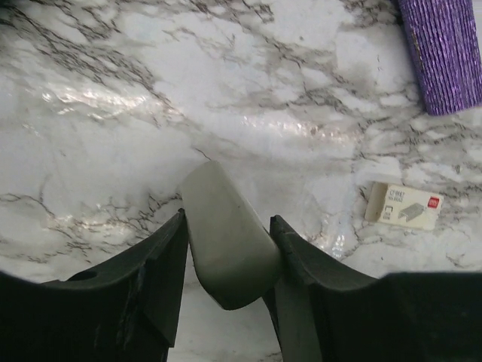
1. How wide does the hand have to open to take the small cream box (inches)? Format: JSON
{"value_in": 1.2}
2. What's your best estimate of how long the small cream box is (inches)? Format: JSON
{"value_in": 2.2}
3. Roughly how far is the purple cylinder at 440,30 from the small cream box at 394,204 in the actual scene (inches)? Format: JSON
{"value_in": 4.7}
